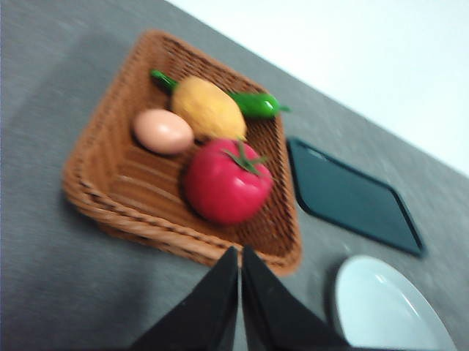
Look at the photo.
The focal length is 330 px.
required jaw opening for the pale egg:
58 mm
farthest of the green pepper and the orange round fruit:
the green pepper
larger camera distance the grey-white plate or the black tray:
the black tray
